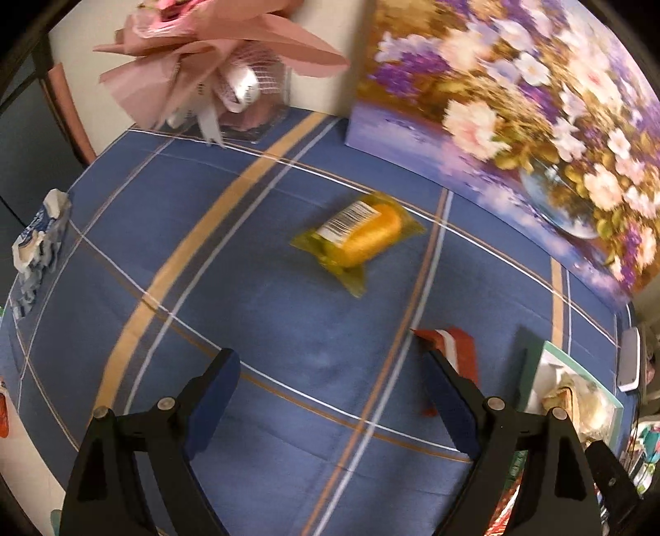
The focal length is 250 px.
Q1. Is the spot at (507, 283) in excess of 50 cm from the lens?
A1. No

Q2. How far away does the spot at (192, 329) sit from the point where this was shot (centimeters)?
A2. 20.0 cm or so.

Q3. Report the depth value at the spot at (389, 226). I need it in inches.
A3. It's 8.5 in away.

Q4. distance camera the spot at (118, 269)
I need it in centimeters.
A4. Approximately 21.7 cm.

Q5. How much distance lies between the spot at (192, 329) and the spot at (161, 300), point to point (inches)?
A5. Around 1.9 in.

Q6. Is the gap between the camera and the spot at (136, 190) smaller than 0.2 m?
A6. No

